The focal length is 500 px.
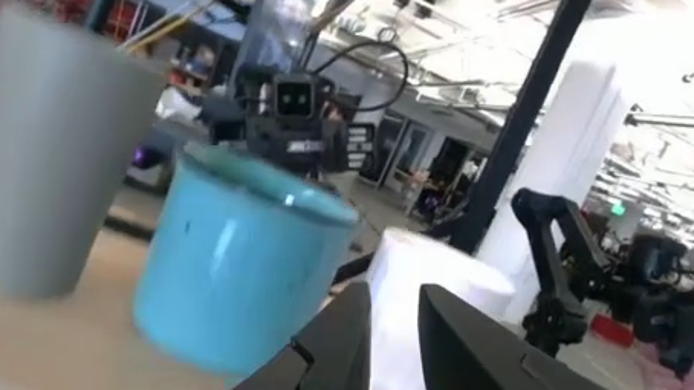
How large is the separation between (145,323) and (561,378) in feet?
0.81

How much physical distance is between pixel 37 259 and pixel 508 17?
502.3 cm

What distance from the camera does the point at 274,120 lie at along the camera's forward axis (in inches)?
20.32

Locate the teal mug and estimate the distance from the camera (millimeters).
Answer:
(248, 266), 240 millimeters

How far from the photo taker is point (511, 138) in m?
0.86

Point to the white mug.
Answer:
(396, 320)

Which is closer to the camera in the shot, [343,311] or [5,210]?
[343,311]

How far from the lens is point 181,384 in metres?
0.24

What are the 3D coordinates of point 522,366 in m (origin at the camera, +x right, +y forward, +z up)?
(0.024, 0.067, -0.024)

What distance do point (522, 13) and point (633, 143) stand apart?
156.6 cm

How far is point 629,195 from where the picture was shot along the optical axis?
14.617 ft

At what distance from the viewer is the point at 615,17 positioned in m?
4.04

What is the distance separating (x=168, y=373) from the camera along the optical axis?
241 mm

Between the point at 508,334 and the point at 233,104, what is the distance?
481 mm

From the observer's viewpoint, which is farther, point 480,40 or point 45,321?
point 480,40

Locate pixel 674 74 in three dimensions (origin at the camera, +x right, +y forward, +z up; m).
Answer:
(2.738, 4.122, 1.007)

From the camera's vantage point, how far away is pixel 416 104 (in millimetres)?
4683

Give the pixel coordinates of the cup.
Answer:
[49, 152]

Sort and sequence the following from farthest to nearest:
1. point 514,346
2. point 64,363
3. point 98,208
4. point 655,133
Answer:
point 655,133, point 98,208, point 64,363, point 514,346

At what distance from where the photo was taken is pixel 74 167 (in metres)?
0.24
